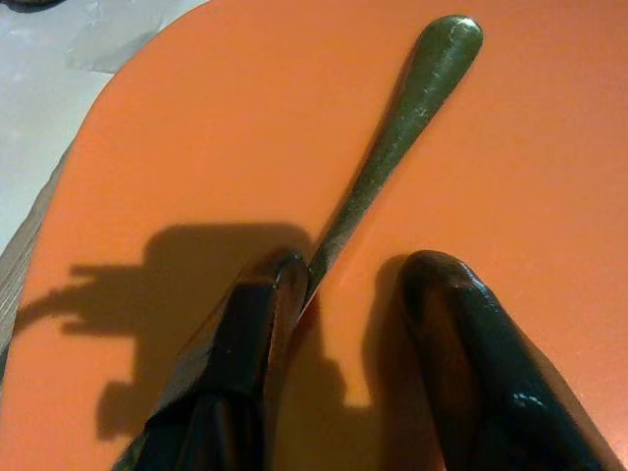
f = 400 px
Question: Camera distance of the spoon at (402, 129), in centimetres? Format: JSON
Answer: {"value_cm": 11.6}

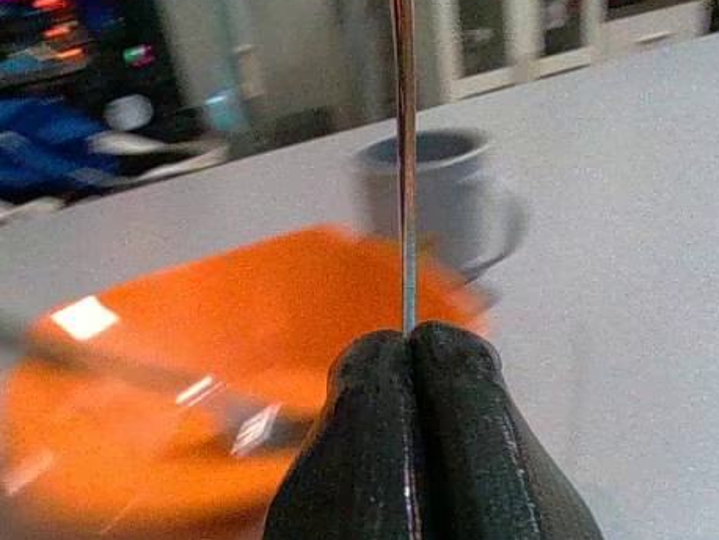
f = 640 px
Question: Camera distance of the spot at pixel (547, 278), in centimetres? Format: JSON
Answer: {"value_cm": 36.5}

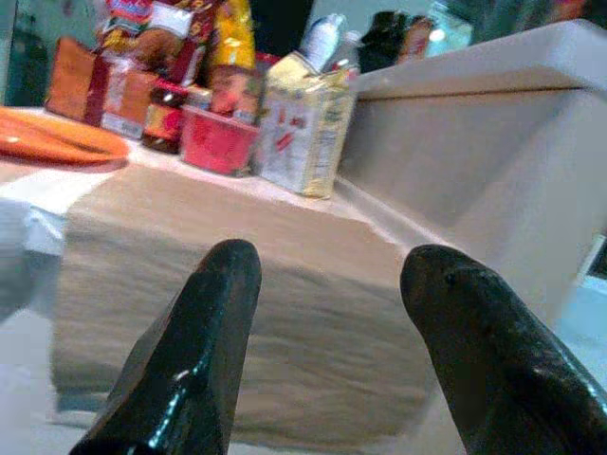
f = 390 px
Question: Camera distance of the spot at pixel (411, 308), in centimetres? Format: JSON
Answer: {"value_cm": 10.3}

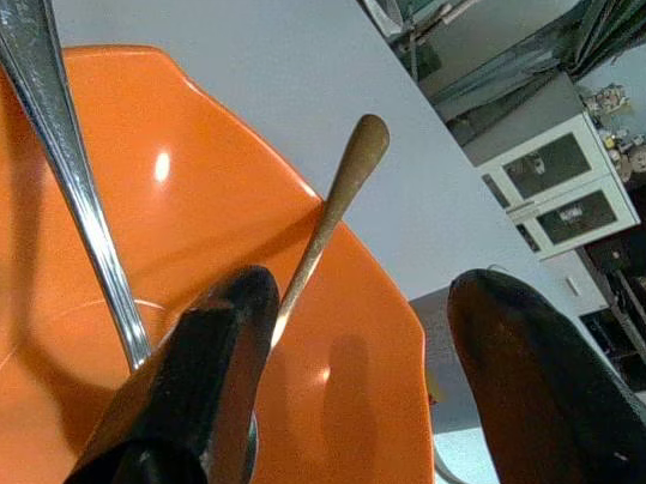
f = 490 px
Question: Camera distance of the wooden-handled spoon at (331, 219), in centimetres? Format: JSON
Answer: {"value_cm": 18.8}

